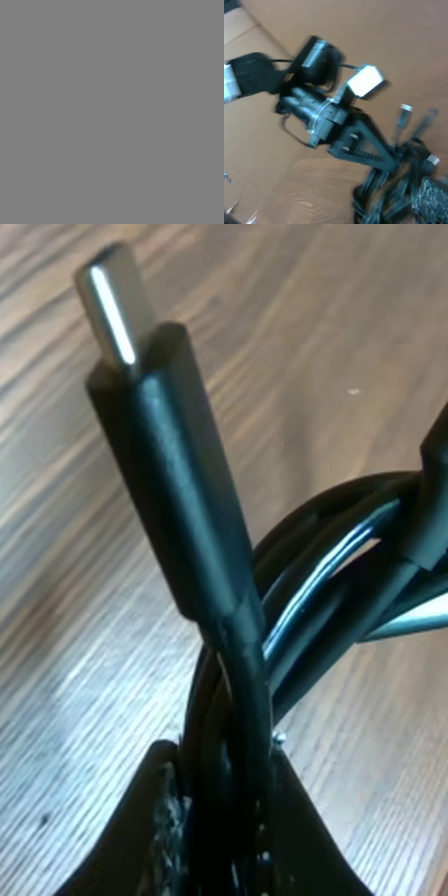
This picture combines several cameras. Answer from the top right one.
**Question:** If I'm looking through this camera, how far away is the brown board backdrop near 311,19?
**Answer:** 0.796 metres, roughly.

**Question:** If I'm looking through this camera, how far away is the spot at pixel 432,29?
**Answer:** 0.597 metres, roughly.

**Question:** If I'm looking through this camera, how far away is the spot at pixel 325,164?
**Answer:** 0.709 metres, roughly.

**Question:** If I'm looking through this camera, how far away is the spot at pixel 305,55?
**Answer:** 0.306 metres, roughly.

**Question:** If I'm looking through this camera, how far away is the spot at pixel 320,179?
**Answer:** 0.657 metres, roughly.

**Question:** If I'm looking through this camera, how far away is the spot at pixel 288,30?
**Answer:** 0.907 metres, roughly.

